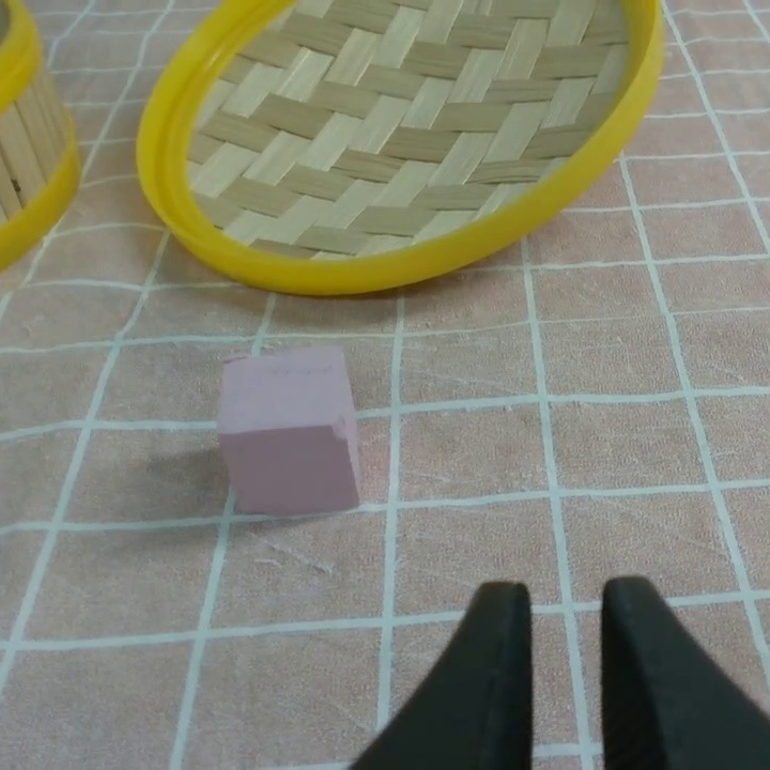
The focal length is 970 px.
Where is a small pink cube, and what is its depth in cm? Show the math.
Position in the image: (286, 407)
Edges: (280, 352), (294, 514)
Size in the image = √((294 - 280)² + (514 - 352)²) = 163 px
Actual size ≈ 4.7 cm
Distance from the camera = focal length · actual size / size in the image = 970 · 4.7 / 163 = 28.0 cm
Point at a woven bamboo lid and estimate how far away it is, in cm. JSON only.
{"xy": [396, 110], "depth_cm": 42.5}
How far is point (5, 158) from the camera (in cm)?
37.2
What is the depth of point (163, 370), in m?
0.329
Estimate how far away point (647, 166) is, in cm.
42.6
